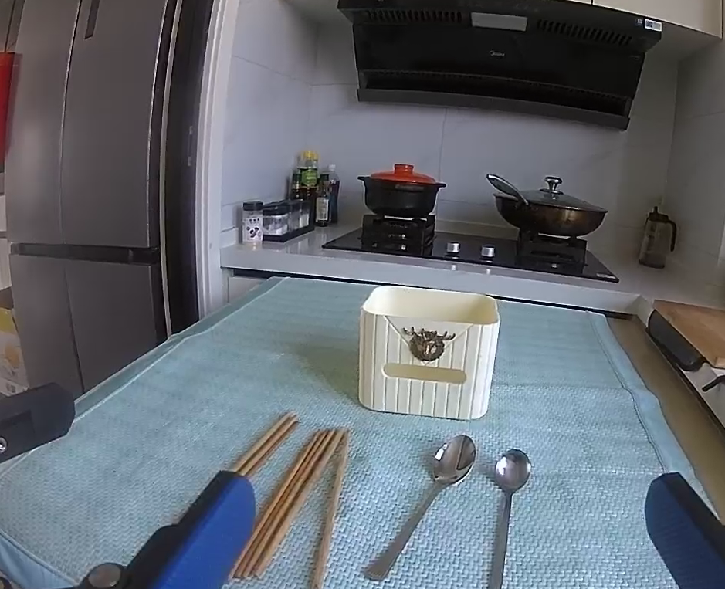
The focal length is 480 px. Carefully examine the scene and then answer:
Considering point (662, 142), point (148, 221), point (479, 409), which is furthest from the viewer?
point (662, 142)

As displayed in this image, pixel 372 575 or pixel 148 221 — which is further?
pixel 148 221

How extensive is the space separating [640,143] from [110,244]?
1.71 metres

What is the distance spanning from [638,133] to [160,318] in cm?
160.7

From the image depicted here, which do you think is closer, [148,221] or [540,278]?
[540,278]

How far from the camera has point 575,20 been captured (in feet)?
3.33

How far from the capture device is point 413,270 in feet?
3.55

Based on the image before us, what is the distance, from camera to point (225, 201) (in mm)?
1201

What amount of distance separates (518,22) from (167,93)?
3.135 feet

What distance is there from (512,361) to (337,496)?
0.43 meters

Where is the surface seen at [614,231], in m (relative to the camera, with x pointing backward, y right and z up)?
(-1.451, 0.851, 0.232)

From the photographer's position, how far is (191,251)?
3.802 ft

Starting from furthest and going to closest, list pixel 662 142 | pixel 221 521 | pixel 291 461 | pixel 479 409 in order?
pixel 662 142
pixel 479 409
pixel 291 461
pixel 221 521

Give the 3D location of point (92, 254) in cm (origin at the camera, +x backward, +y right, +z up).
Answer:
(-128.4, -83.4, 13.6)

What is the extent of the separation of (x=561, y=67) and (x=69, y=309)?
5.673 feet

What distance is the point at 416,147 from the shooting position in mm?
1579

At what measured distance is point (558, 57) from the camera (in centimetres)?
121.3

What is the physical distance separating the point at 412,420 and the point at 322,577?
26.5 centimetres

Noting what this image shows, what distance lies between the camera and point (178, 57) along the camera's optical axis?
1036 mm

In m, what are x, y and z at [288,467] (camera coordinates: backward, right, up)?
(-0.465, -0.081, -0.175)

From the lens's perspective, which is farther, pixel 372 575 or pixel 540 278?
pixel 540 278

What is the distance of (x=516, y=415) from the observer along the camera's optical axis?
0.56 metres

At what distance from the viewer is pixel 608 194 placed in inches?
56.32
